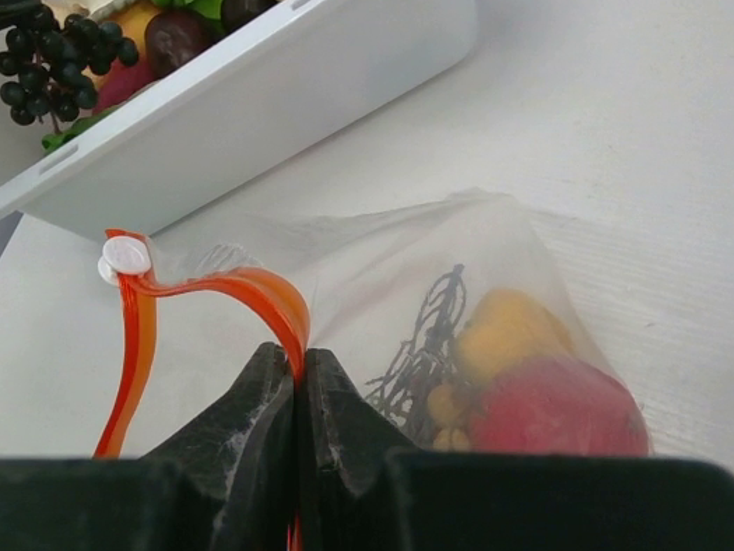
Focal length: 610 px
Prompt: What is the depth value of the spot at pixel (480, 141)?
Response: 444 millimetres

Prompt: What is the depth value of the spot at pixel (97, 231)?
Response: 499 millimetres

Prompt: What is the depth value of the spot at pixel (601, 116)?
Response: 415 millimetres

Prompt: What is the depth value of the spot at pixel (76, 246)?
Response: 579 millimetres

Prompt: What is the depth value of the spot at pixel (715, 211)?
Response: 366 millimetres

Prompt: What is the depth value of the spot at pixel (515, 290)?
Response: 392 millimetres

